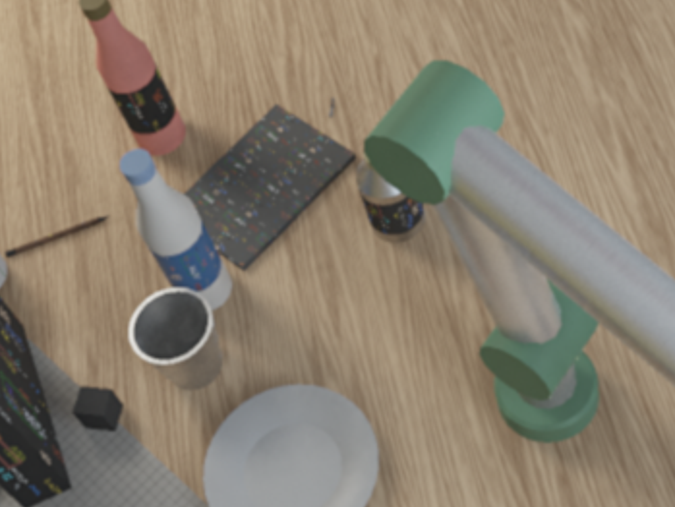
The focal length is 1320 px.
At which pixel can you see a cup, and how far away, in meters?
(175, 335), 1.364 meters

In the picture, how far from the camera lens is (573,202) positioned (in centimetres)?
94.1

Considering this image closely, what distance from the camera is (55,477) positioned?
50.71 inches

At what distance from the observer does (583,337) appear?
45.40 inches

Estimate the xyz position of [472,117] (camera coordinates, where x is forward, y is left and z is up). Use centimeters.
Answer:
(96.2, -9.8, 9.9)

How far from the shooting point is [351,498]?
1.240 m

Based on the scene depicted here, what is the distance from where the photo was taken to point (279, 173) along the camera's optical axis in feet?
4.808

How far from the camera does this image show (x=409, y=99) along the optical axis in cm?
96.8

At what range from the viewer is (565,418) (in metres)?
1.216

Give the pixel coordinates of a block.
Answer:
(97, 409)

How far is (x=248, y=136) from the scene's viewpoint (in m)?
1.502

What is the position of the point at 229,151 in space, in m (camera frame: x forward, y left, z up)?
(1.496, 0.123, 0.115)
